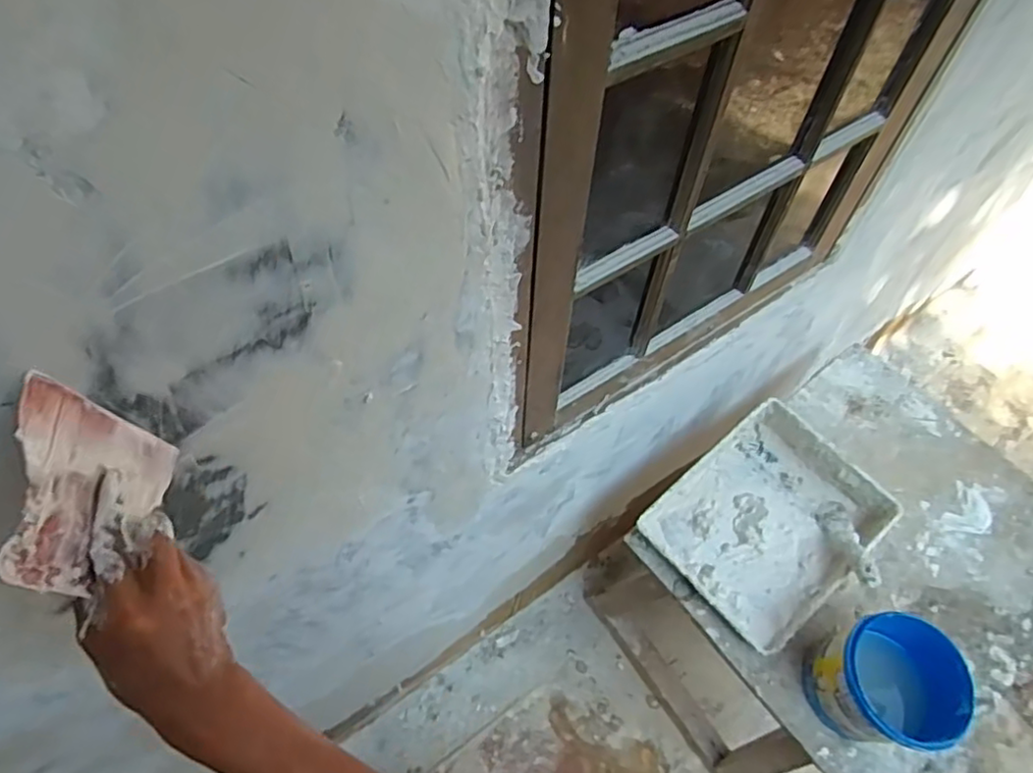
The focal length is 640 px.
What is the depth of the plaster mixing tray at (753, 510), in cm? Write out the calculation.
Opposite edges: (698, 592), (839, 453)
Physical size ~ 33.0 cm
Size in pixels = sqrt((839 - 698)**2 + (592 - 453)**2) = 198 px
Distance from the camera = focal length * physical size / size in pixels = 640 * 33.0 / 198 = 106.7 cm
